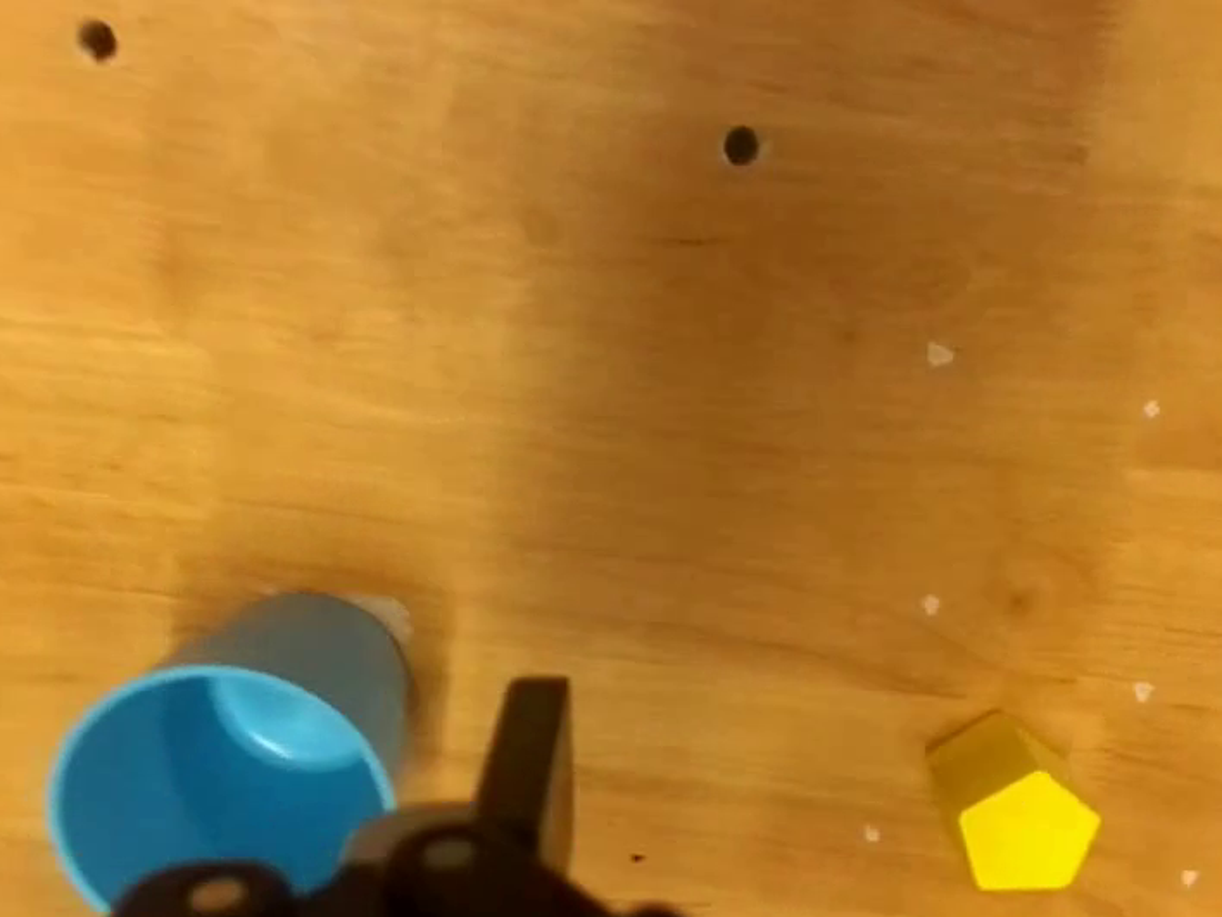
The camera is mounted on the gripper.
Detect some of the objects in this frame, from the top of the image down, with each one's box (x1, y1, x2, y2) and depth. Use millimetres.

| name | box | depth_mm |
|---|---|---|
| blue plastic cup | [47, 594, 409, 910] | 372 |
| yellow pentagonal block | [927, 713, 1099, 889] | 355 |

